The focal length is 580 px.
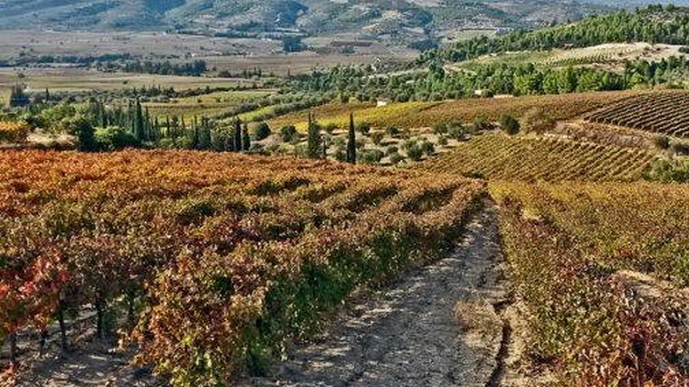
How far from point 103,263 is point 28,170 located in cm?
1705

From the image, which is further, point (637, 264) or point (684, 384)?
point (637, 264)

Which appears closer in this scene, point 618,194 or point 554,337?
point 554,337

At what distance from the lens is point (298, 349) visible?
14.4 meters

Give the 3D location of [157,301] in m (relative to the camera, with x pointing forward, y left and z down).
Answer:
(12.15, 3.92, 2.28)

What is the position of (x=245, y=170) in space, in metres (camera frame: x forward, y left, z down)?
(36.56, 6.24, -1.43)

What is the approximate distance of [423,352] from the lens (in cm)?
1459

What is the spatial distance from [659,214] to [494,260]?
43.8ft

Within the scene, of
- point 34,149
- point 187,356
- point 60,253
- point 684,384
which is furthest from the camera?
point 34,149

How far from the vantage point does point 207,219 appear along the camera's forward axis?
60.6 ft

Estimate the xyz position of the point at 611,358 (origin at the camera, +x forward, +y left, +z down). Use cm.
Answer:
(830, -387, 240)

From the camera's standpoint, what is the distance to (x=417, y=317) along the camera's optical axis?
56.5 feet

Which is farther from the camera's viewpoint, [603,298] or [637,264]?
[637,264]

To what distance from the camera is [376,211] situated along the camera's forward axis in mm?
26597

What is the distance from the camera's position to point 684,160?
258ft

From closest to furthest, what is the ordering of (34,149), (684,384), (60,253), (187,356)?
(684,384) < (187,356) < (60,253) < (34,149)

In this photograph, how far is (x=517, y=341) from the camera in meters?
15.6

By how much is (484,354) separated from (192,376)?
7.67 meters

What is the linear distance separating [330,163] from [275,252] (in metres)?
40.0

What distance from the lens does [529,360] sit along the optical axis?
46.5 feet

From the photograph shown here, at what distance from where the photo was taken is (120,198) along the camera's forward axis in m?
21.9

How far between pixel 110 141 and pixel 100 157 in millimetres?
22280

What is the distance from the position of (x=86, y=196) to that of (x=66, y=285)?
33.8 feet
